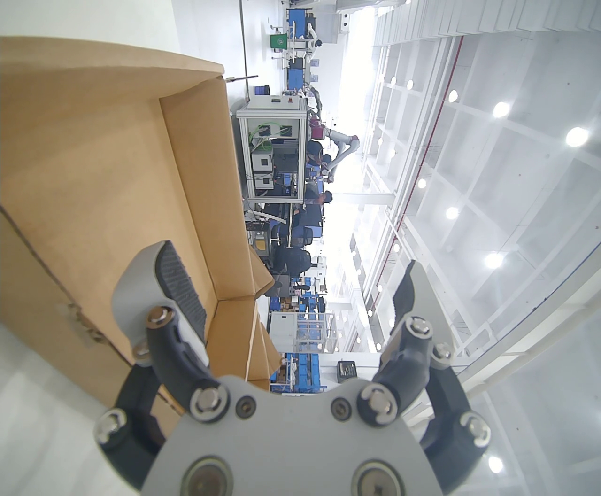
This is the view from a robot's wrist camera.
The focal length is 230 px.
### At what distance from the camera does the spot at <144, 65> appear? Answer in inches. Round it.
I'd say 4 in.

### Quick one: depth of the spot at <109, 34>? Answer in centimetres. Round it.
It's roughly 14 cm from the lens.

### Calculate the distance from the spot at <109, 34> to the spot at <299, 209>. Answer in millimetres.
Around 3277 mm, point to point.

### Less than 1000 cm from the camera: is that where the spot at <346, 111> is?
Yes.

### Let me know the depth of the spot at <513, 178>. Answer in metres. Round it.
2.09 m.

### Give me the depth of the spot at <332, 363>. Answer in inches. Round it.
It's 241 in away.

